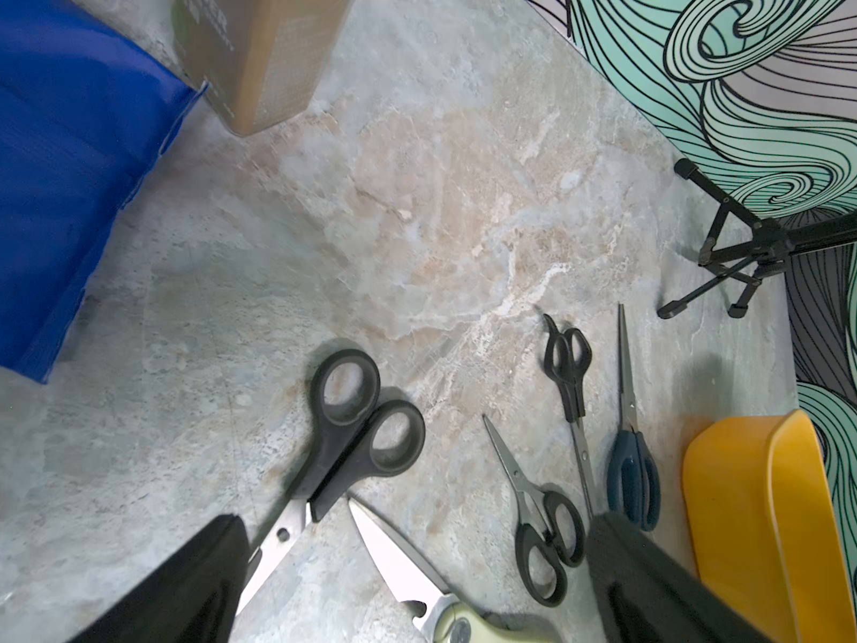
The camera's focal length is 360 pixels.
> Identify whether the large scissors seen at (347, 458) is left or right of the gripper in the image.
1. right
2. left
2.
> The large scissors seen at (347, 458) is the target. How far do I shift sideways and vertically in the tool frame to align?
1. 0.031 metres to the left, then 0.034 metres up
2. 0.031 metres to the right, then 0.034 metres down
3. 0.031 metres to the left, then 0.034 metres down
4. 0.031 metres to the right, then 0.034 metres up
3.
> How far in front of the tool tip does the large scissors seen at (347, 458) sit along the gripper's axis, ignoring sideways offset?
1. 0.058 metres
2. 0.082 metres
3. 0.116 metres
1.
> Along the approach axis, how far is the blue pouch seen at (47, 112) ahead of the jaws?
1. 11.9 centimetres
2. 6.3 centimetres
2.
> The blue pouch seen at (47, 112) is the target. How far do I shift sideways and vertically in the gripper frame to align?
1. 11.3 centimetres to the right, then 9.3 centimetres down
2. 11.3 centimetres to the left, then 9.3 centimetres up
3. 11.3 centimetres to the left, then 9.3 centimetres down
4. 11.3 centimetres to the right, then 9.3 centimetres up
2.
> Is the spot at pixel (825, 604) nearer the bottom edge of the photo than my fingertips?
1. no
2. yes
2.
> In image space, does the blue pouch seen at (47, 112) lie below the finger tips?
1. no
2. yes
1.
